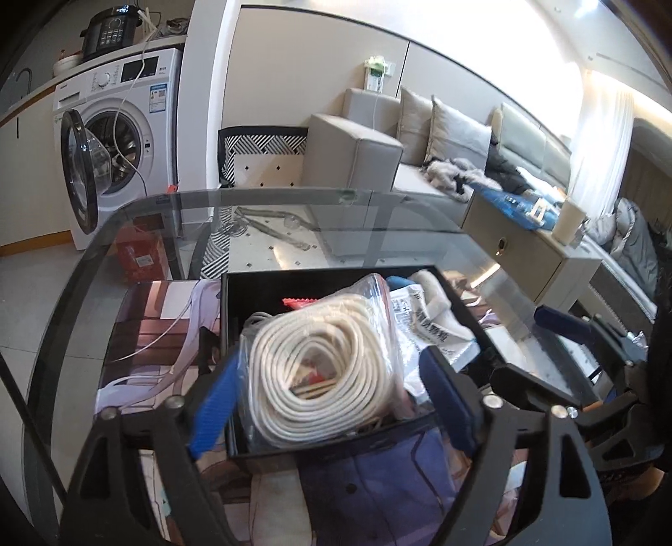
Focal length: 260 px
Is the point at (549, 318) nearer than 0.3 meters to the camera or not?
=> yes
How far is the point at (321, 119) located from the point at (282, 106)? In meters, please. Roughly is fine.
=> About 0.33 meters.
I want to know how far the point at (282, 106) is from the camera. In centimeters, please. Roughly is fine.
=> Looks like 122 centimeters.
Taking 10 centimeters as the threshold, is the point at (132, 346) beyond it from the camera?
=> yes
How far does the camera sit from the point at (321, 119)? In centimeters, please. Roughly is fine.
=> Approximately 110 centimeters.
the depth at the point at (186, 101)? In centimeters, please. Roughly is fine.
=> The point at (186, 101) sits about 66 centimeters away.
